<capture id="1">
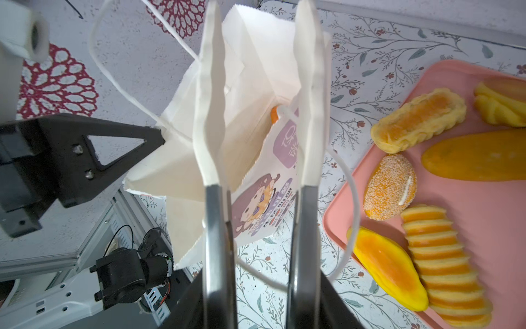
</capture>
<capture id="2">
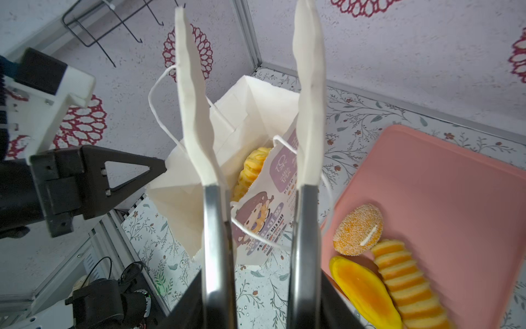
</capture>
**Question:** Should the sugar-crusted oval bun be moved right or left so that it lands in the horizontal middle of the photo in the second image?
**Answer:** left

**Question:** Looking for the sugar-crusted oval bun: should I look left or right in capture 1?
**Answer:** right

